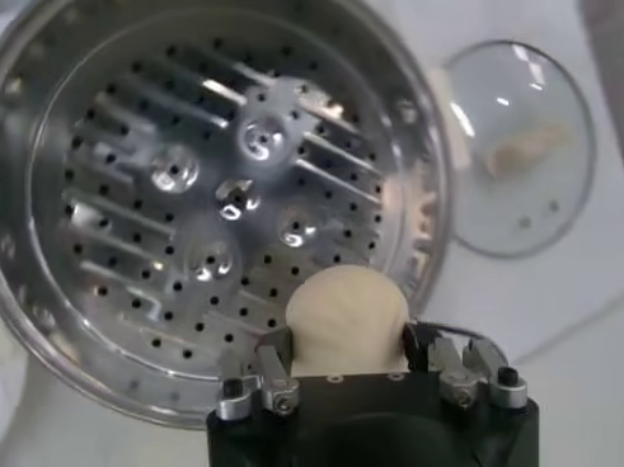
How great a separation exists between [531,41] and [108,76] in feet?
1.673

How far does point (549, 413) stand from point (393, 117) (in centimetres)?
35.3

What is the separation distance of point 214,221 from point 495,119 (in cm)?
38.7

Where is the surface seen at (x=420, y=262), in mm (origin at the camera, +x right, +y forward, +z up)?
(79, 301, -21)

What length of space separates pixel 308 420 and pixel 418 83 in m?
0.238

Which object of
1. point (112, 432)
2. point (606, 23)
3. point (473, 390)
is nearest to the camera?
point (473, 390)

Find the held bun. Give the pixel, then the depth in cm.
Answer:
(347,326), 21.0 cm

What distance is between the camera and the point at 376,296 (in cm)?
21.9

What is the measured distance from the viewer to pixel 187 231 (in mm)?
332

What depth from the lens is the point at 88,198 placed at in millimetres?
316

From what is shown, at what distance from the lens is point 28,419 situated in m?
0.420

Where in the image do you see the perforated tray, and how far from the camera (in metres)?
[192, 190], 0.333 metres

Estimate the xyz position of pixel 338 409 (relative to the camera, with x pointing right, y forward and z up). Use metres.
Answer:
(0.009, 0.139, -0.059)

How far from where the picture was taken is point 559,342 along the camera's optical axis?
540mm

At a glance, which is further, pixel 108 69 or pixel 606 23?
pixel 606 23

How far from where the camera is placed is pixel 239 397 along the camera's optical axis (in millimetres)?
141

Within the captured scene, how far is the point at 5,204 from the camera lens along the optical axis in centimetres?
27.2

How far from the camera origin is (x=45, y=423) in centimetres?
42.4

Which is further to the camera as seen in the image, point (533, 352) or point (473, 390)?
point (533, 352)
